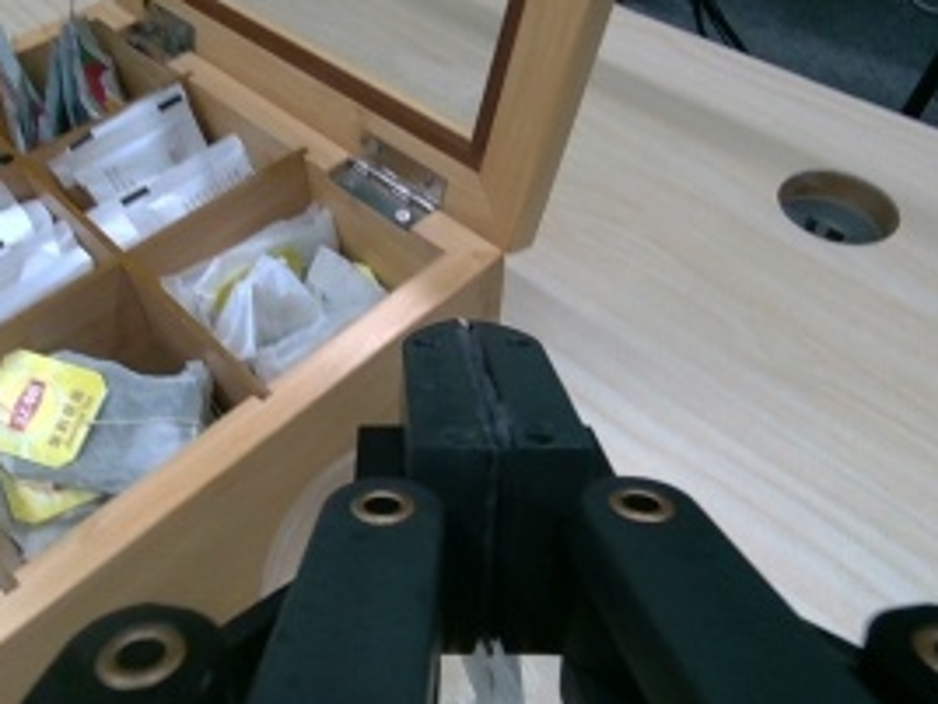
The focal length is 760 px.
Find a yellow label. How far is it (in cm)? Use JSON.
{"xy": [40, 401], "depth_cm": 20.8}
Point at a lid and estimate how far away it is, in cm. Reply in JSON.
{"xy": [411, 36], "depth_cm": 43.7}
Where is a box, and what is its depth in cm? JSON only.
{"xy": [428, 180], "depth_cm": 23.4}
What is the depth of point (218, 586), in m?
0.209
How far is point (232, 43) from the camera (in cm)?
28.2
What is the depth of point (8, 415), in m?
0.206
